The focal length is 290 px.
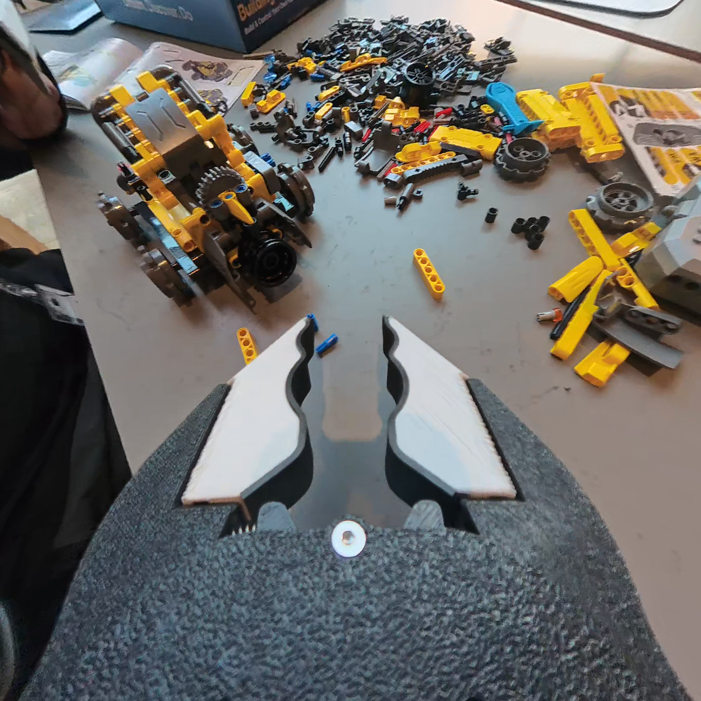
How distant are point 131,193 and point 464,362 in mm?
305

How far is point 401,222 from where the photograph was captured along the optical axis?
0.229 metres

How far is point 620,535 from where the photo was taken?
0.132m

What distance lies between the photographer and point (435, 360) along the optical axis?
0.104 m

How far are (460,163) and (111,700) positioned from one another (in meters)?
0.311

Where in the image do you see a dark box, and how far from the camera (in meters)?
[212,19], 0.369 meters

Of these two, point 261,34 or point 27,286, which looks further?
point 261,34

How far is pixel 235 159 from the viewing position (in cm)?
18.0

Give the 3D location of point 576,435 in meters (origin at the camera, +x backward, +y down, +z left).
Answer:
(-0.152, 0.044, -0.117)

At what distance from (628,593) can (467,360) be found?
0.436 feet

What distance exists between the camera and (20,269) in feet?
1.041

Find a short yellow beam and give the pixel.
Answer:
(246, 343)

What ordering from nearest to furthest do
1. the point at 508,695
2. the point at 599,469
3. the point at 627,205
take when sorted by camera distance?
the point at 508,695
the point at 599,469
the point at 627,205

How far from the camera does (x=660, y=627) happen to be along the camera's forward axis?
118 mm

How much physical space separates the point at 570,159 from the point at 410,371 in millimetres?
268

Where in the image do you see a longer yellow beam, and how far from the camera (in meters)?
[428, 274], 0.196 meters

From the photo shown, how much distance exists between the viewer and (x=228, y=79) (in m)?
0.355

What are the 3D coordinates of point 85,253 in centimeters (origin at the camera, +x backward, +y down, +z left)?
(-24.7, -8.2, 22.3)

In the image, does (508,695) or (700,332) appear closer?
(508,695)

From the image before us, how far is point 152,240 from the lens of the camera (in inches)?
9.66
